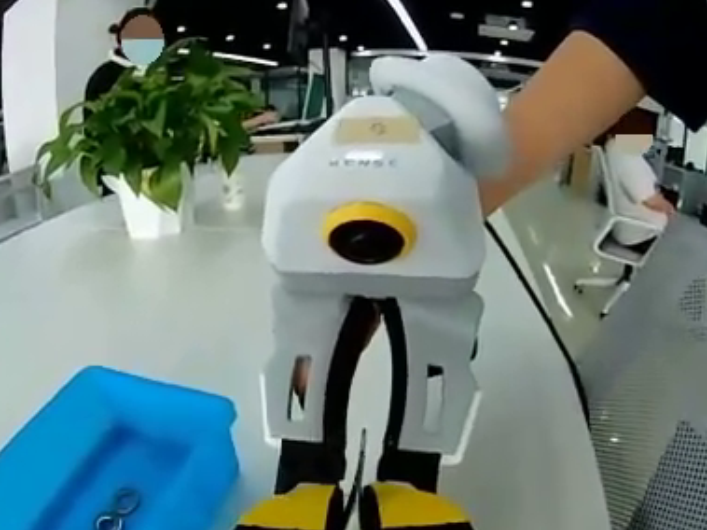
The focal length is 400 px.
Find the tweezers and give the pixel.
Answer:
[355, 484]

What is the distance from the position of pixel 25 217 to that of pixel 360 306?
8.722 feet

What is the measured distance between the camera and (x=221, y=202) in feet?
2.870

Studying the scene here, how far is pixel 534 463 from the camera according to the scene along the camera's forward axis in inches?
8.10

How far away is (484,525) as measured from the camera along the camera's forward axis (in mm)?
169

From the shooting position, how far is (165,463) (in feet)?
0.668

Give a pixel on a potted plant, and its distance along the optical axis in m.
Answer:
(157, 129), 0.462 m

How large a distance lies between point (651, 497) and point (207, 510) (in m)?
0.264

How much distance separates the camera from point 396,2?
4127mm

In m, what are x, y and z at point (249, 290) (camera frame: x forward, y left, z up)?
(0.440, 0.119, -0.027)

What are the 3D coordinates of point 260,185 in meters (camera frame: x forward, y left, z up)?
(1.039, 0.251, 0.219)

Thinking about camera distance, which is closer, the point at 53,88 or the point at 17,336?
the point at 17,336

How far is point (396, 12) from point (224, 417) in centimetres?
549.9

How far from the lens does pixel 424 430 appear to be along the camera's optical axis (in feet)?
0.426

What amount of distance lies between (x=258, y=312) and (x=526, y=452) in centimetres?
28.1

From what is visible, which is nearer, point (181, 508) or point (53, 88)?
point (181, 508)

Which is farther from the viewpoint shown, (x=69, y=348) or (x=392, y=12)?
(x=392, y=12)

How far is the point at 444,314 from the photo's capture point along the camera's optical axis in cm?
14.8

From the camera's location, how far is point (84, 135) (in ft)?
1.632
